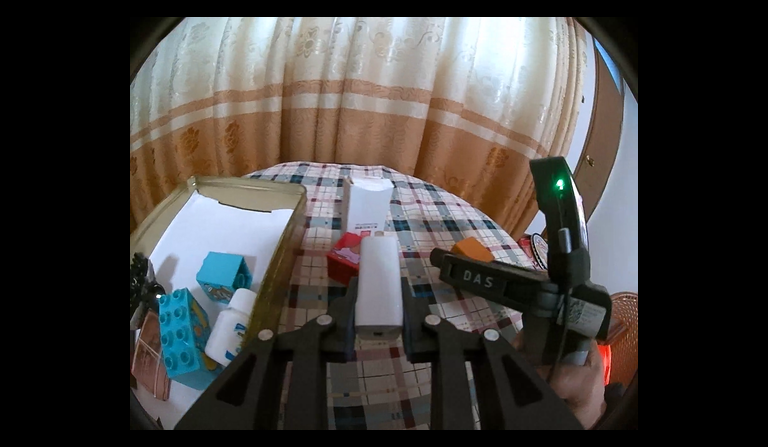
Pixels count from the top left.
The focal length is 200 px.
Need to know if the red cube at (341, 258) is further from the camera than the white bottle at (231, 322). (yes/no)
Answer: yes
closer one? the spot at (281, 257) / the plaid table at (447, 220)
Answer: the spot at (281, 257)
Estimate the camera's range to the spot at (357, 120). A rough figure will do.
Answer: ~356 millimetres
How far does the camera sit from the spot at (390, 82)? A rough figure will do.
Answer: ~315 millimetres
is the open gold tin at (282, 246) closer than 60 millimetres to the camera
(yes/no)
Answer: no
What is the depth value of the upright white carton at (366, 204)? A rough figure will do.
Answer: ~180 millimetres
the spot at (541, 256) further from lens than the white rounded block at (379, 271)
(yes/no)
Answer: yes
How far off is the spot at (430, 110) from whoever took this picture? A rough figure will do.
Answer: ~393 millimetres
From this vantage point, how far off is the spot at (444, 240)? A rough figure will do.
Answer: ~253 millimetres
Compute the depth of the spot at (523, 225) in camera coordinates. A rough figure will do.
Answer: ~618 millimetres
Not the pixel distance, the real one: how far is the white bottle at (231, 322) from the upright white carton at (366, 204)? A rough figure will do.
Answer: ~148 millimetres
